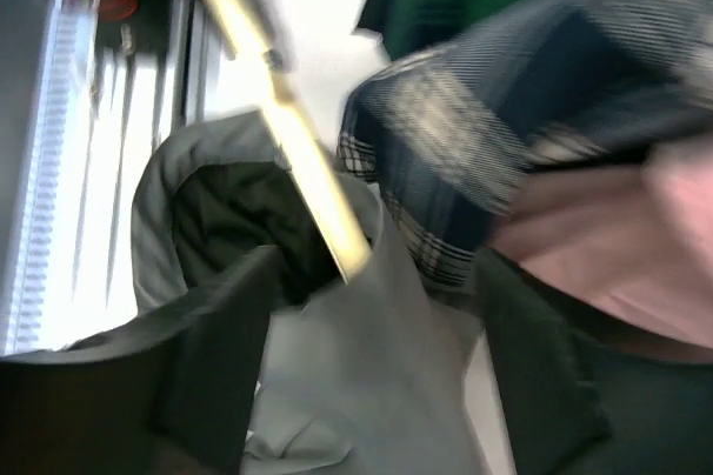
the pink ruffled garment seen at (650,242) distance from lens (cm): 16
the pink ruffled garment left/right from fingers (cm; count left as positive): -10
